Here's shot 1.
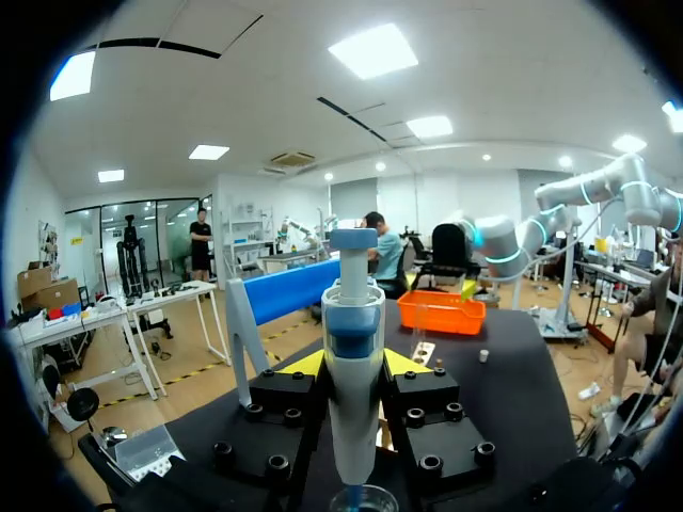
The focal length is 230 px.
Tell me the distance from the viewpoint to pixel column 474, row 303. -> 71 centimetres
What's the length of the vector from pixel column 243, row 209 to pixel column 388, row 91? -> 389 centimetres
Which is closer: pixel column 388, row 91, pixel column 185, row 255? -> pixel column 388, row 91
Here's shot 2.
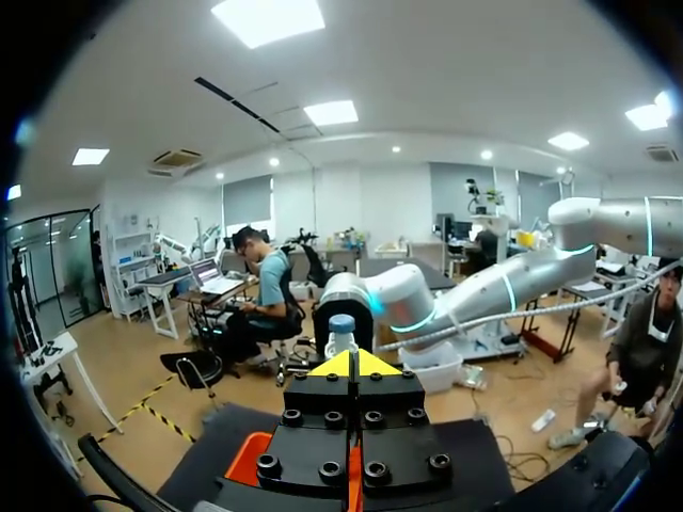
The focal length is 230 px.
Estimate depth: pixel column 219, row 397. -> 133 centimetres
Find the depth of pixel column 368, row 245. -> 495 centimetres
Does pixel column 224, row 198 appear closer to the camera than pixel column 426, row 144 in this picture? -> nope
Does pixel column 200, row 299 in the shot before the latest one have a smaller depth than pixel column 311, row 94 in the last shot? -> nope
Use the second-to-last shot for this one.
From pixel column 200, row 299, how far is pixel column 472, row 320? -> 460 centimetres
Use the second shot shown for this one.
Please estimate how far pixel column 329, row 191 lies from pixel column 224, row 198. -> 301 centimetres
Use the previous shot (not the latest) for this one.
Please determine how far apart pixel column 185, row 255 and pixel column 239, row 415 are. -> 596 centimetres
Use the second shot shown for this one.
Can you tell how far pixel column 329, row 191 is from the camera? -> 474 centimetres
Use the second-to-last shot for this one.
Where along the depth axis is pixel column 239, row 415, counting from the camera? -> 33 centimetres
